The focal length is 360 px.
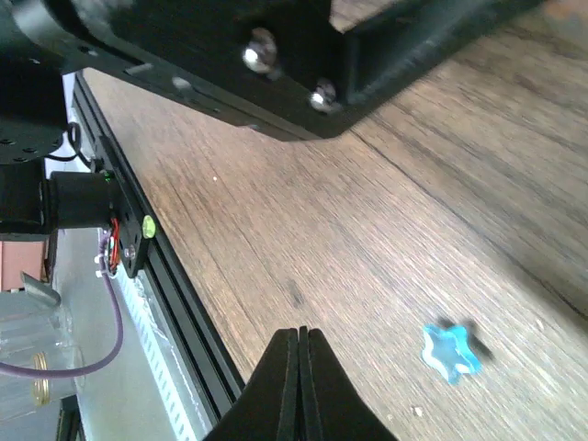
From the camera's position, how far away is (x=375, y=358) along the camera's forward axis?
15.9 centimetres

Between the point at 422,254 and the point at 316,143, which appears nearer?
the point at 422,254

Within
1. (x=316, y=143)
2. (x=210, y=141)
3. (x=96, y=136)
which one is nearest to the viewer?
(x=316, y=143)

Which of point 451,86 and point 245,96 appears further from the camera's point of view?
point 451,86

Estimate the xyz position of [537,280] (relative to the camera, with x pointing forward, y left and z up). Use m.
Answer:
(0.112, -0.077, -0.019)

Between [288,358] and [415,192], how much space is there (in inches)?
3.69

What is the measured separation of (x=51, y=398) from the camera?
1.948ft

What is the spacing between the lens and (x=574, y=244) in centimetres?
10.5

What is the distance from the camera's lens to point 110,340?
1.555 feet

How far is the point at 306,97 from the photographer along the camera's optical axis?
0.245ft

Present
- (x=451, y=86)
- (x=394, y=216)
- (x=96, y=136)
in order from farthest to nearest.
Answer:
(x=96, y=136) → (x=394, y=216) → (x=451, y=86)

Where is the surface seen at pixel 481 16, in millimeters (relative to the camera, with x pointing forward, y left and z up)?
(61, -33, 35)

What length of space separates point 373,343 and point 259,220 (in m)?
0.10

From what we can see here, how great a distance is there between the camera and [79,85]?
1.846 ft

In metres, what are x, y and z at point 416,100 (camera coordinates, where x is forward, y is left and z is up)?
(0.140, -0.049, 0.047)

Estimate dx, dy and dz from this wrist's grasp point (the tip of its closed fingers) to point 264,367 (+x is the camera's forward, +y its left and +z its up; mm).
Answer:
(-25, 7, 6)

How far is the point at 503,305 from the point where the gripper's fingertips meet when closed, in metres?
0.07

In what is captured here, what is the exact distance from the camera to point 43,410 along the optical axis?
2.104 ft

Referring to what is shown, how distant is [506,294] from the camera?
0.12 metres

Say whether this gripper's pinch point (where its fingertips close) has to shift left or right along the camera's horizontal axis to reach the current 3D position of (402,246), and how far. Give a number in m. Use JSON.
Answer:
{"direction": "right", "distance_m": 0.044}

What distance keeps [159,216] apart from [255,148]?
0.16m

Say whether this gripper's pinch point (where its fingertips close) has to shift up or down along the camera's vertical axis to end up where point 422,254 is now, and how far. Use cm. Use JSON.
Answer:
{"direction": "up", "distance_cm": 2.1}

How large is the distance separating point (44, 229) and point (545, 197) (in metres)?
0.40

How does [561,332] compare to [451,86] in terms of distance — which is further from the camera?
[451,86]

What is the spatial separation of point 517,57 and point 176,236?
27.1 cm

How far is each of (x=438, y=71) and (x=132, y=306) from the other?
0.38m

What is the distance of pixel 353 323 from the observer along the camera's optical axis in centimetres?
16.8
